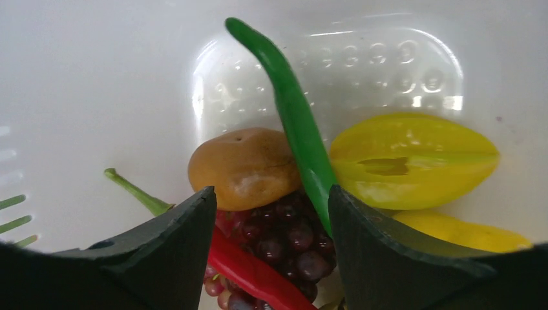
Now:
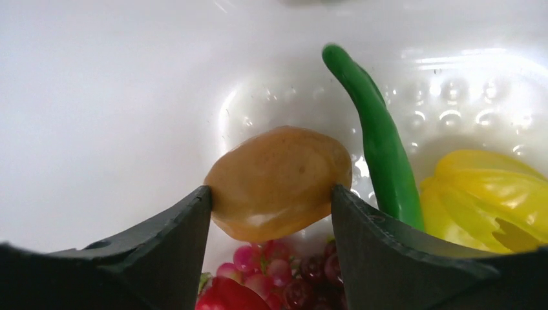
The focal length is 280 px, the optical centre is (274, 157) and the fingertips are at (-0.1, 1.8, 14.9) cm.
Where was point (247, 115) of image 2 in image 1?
[218, 80]
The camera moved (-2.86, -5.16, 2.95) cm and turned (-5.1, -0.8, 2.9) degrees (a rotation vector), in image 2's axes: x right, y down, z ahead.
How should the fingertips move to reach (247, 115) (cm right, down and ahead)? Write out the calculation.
In image 1: (218, 80)
Lens distortion: small
Without the rotation = (218, 80) rotated by (5.1, 0.8, -2.9) degrees = (216, 56)
Parallax in y = 56 - 115 = -59 px
Pixels from centre = 56 - 157 = -101 px
Depth = (focal length × move down - pixels from centre × move ahead) / parallax = (280 × (-5.16) - (-101) × 2.95) / (-59) = (-1444.8 - (-297.95)) / (-59) = -1146.85 / (-59) = 19.4 cm
Right of the camera = (x - centre x) × depth / focal length = (247 - 274) × 19.4 / 280 = -1.9 cm
Down from the camera = (y - centre y) × depth / focal length = (115 - 157) × 19.4 / 280 = -2.9 cm
Offset = (right, down, depth) - fingertips = (-1.9, -2.9, 19.4) - (-0.1, 1.8, 14.9) = (-1.8, -4.7, 4.5) cm
Between the fingers? no
